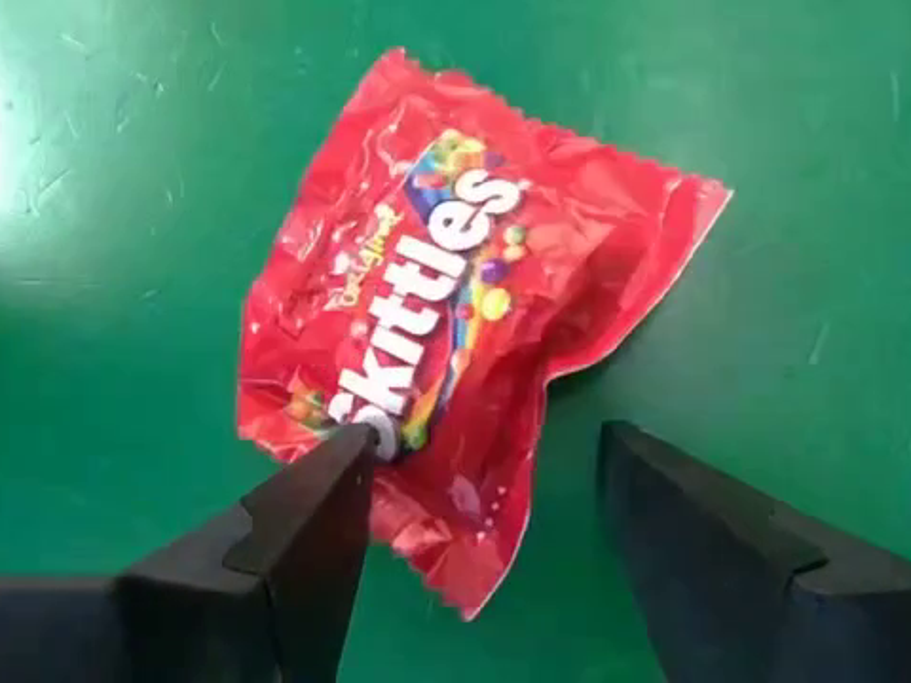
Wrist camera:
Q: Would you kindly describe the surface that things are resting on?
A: A smooth, shiny green surface
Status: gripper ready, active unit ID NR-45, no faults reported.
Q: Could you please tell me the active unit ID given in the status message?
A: NR-45
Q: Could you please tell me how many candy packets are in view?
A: One
Q: sideways and vertical correction to aim the gripper at the red packet at x=445, y=302?
A: 0.4 inches left and 1.1 inches up
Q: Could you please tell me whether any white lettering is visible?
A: Yes, there is white lettering visible.
